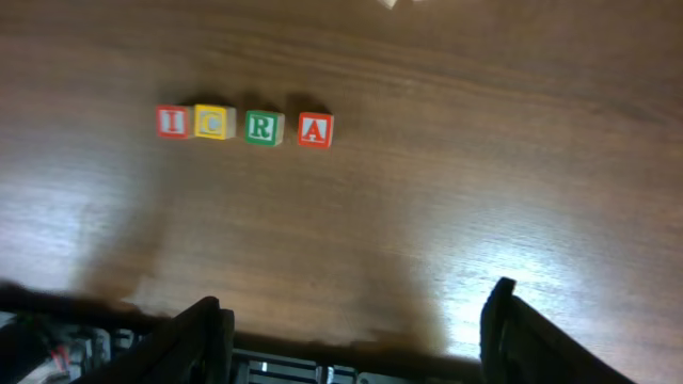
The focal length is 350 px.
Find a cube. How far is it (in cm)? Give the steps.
Position in the image: (215, 117)
Edges: (194, 122), (236, 122)
Apparent size = 236 - 194 = 42 px
Actual size ≈ 3.9 cm
Distance from the camera = focal length * actual size / apparent size = 350 * 3.9 / 42 = 32.5 cm
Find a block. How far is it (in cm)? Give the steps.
Position in the image: (264, 122)
Edges: (247, 128), (284, 128)
Apparent size = 284 - 247 = 37 px
Actual size ≈ 3.5 cm
Distance from the camera = focal length * actual size / apparent size = 350 * 3.5 / 37 = 33.1 cm
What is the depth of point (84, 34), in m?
0.348
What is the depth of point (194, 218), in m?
0.393
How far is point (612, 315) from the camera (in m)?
0.386
